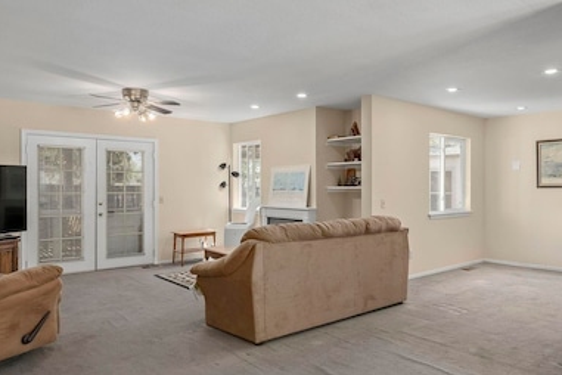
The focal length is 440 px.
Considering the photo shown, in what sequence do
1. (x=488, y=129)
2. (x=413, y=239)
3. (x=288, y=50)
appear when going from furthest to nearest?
(x=488, y=129)
(x=413, y=239)
(x=288, y=50)

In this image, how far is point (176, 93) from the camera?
222 inches

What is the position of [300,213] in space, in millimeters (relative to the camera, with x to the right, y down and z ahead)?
(297, 387, 6553)

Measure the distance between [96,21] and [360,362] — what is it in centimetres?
307

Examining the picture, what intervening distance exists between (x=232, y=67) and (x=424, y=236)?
143 inches

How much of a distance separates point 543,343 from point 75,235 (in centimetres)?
611

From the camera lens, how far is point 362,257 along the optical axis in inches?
166

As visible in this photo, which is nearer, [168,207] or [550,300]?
[550,300]

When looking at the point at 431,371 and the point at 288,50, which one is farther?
the point at 288,50

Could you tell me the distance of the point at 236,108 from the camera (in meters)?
6.67

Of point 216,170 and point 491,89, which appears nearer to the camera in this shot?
point 491,89

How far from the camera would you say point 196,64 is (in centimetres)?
429

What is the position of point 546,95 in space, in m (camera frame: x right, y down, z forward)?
(3.36, -1.16, 5.46)

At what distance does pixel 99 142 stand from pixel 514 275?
6446 millimetres

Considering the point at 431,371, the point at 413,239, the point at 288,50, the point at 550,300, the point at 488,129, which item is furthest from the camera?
the point at 488,129

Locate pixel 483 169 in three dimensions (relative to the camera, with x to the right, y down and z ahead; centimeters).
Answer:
(345, -31, 738)

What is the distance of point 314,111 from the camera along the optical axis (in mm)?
6524

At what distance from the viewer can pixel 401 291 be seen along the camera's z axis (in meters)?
4.64

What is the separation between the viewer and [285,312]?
3.66 meters

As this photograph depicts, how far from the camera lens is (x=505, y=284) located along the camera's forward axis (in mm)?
5635

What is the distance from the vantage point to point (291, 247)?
12.1 ft

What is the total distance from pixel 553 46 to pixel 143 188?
19.6ft

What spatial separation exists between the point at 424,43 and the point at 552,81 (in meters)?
2.18
